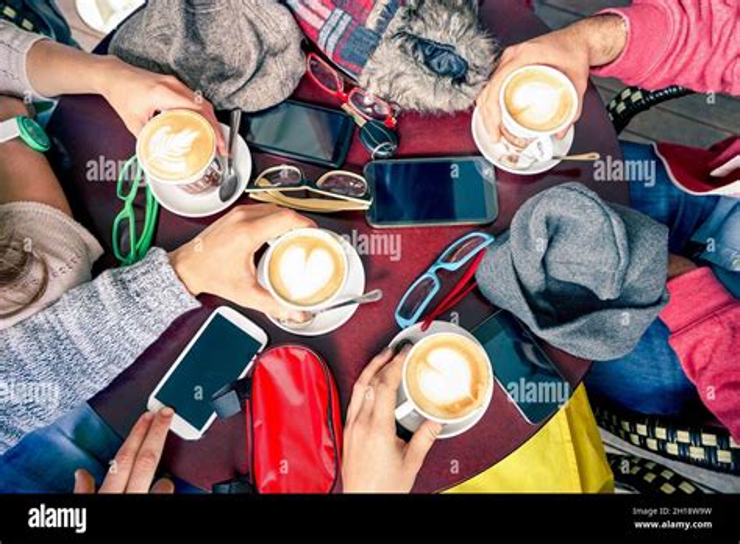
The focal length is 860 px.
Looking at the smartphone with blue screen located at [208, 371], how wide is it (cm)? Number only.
5.7
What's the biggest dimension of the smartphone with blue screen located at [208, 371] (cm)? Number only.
14.3
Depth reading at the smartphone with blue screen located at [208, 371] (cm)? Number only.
91.7
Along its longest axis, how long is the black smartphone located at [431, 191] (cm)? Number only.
13.5
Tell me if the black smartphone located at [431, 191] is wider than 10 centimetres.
No.
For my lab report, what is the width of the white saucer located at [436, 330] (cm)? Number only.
12.2
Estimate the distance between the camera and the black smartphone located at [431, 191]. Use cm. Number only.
93.9
